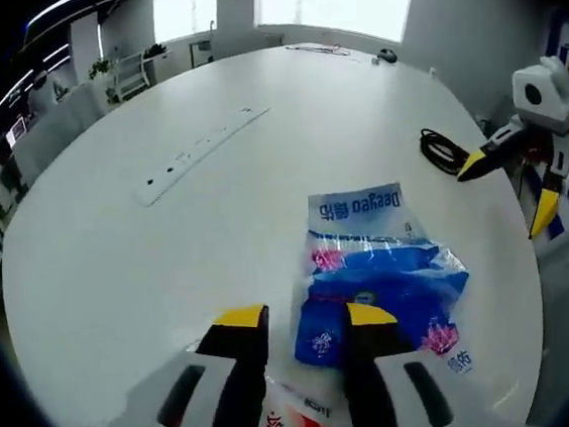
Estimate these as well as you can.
dist the white power strip near x=194, y=154 to the white table near x=229, y=234:
6.2 in.
the blue Deeyeo tissue bag near x=380, y=275 vs the white power strip near x=194, y=154 nearer:
The blue Deeyeo tissue bag.
the spot at pixel x=476, y=142 to the spot at pixel x=127, y=213 depth separation:
6.3 in.
more distant of the spot at pixel x=406, y=317 / the white table near x=229, y=234:
The white table near x=229, y=234.
range to the spot at pixel x=346, y=214:
7.8 in.
camera range gap the spot at pixel x=241, y=65 over the spot at pixel x=147, y=348:
22.5 in.
